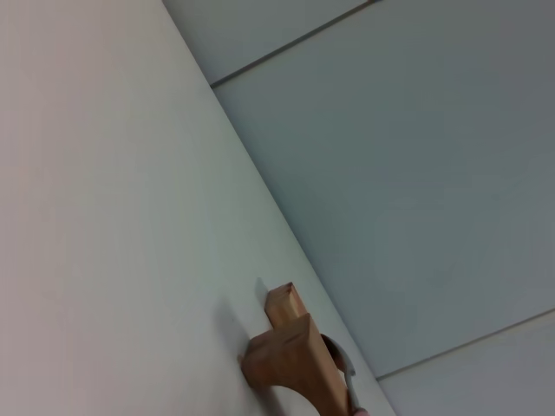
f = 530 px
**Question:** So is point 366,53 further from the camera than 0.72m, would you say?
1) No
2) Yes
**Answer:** 1) No

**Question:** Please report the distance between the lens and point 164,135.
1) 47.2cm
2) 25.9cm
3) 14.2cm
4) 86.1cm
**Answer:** 2) 25.9cm

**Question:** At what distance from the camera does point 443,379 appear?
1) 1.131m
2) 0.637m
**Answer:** 2) 0.637m

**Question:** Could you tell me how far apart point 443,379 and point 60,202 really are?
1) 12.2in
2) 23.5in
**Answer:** 2) 23.5in

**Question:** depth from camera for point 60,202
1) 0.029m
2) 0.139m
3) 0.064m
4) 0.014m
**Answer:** 2) 0.139m

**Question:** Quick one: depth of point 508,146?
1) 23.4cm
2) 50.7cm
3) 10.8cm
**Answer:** 2) 50.7cm

